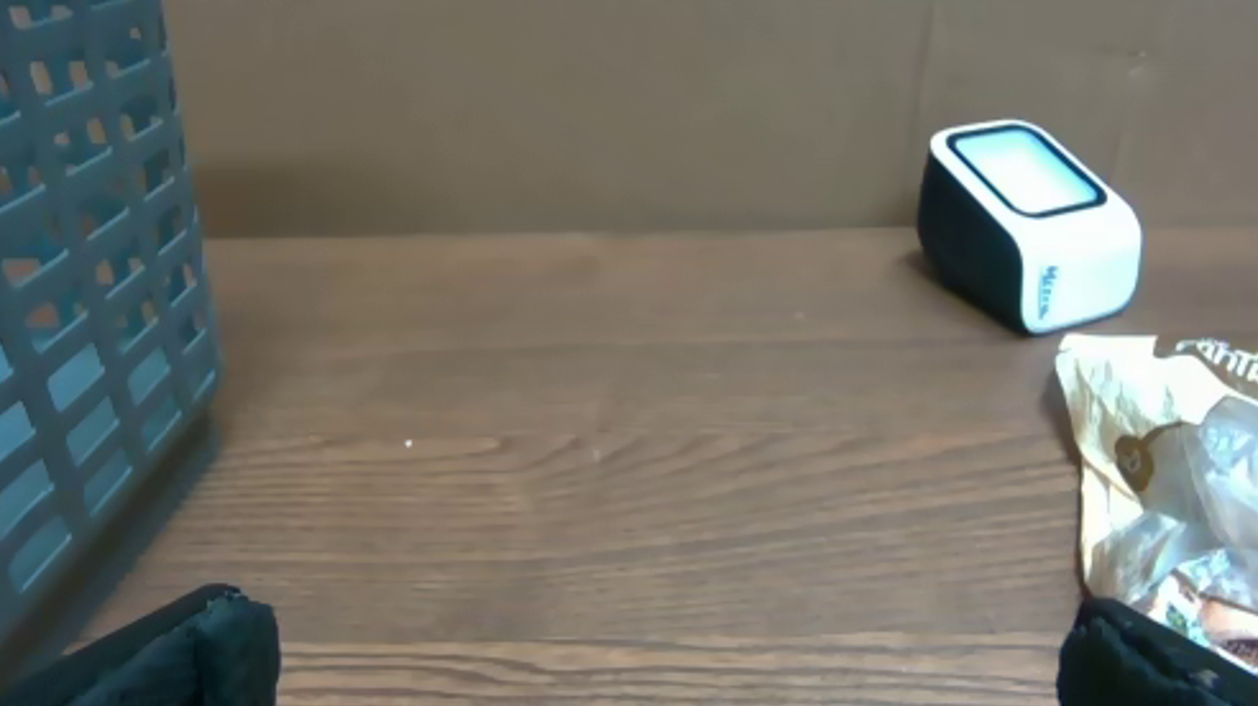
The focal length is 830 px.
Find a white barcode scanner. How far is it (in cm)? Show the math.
Location: (1029, 231)
Edges: (928, 164), (1130, 298)
Apparent span = √((1130 - 928)² + (298 - 164)²) = 242 px
True span ≈ 14.2 cm
Depth = focal length · true span / apparent span = 830 · 14.2 / 242 = 48.7 cm
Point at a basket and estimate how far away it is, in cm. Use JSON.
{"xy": [29, 354], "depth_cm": 25.6}
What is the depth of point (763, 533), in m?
0.35
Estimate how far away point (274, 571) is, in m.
0.33
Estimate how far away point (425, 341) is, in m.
0.49
